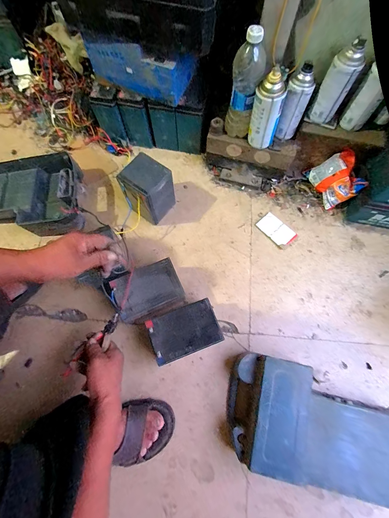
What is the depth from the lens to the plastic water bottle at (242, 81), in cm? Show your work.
Edge pixels: (255, 24), (239, 138)
Real size across the line of sight ≈ 26.3 cm
Apparent size = sqrt((255 - 239)^2 + (138 - 24)^2) = 115 px
Focal length ≈ 250 px
Distance from the camera = focal length * real size / apparent size = 250 * 26.3 / 115 = 57.2 cm
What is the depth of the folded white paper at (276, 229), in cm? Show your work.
Edge pixels: (261, 218), (291, 243)
Real size across the line of sight ≈ 11.3 cm
Apparent size = sqrt((291 - 261)^2 + (243 - 218)^2) = 39 px
Distance from the camera = focal length * real size / apparent size = 250 * 11.3 / 39 = 72.4 cm
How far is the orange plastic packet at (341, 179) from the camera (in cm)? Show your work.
Edge pixels: (308, 181), (355, 154)
Real size across the line of sight ≈ 15.3 cm
Apparent size = sqrt((355 - 308)^2 + (181 - 154)^2) = 54 px
Distance from the camera = focal length * real size / apparent size = 250 * 15.3 / 54 = 70.8 cm
